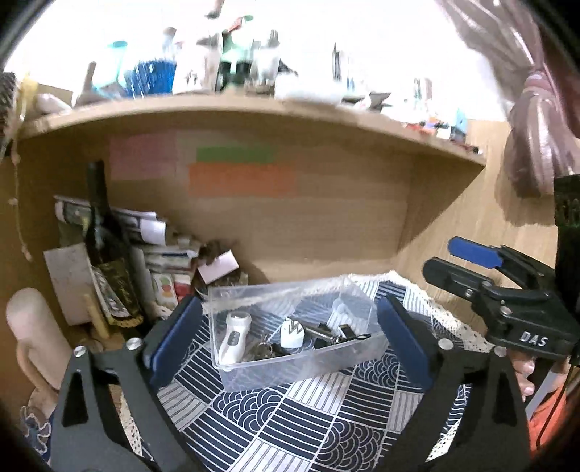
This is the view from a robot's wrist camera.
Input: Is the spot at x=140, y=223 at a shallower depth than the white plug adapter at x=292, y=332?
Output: yes
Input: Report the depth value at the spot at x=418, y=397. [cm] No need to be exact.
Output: 22 cm
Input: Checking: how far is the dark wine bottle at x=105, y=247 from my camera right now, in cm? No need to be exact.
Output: 22 cm
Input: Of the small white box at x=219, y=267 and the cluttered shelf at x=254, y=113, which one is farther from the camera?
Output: the small white box
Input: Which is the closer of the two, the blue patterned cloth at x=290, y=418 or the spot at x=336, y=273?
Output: the blue patterned cloth at x=290, y=418
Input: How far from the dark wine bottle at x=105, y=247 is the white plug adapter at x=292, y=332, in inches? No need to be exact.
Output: 12 in
